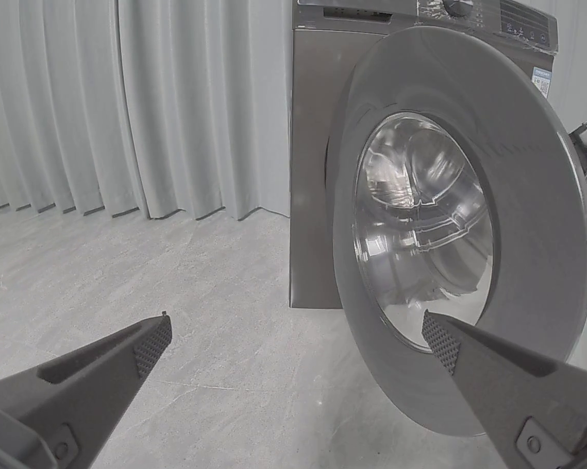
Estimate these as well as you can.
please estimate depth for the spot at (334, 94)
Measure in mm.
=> 434 mm
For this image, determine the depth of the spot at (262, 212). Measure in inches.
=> 48.6 in
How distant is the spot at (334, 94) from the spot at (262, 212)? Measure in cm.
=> 84.1 cm
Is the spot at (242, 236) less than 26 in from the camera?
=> no
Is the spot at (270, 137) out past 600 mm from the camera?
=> yes
